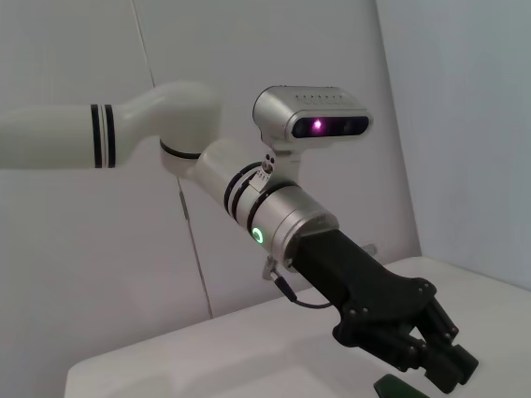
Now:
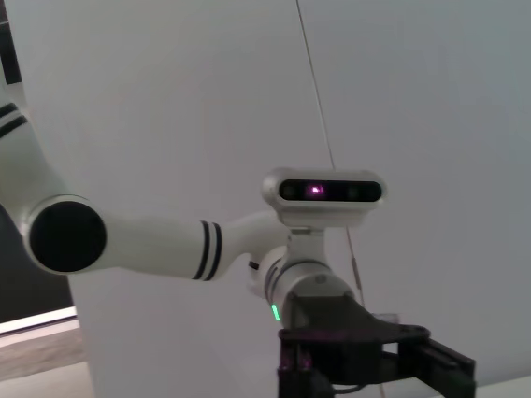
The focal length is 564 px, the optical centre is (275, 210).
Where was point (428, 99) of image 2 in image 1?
[247, 46]
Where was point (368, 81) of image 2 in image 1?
[193, 26]
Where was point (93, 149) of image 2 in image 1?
out of view
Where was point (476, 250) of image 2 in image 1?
hidden
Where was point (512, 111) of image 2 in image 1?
[317, 61]
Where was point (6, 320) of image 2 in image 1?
out of view
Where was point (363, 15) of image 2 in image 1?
out of view
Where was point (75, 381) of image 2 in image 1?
out of view
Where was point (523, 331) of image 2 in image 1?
hidden
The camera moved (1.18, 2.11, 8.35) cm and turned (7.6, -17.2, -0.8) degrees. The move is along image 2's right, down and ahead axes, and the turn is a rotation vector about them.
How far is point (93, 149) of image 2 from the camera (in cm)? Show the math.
Same point in image 1: out of view, so can't triangulate
Depth by eye ≈ 78.0 cm
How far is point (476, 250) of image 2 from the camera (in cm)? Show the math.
Same point in image 1: hidden, so can't triangulate
Depth by eye ≈ 80.5 cm
